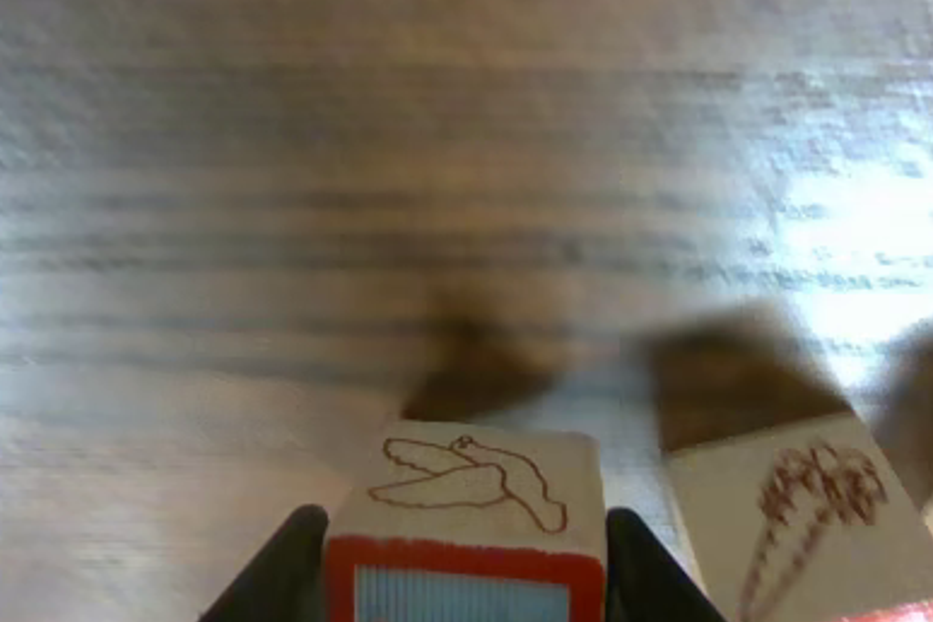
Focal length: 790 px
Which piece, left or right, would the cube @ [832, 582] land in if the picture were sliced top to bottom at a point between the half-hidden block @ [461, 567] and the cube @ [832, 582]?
right
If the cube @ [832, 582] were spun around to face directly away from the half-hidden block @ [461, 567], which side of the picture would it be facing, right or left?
right
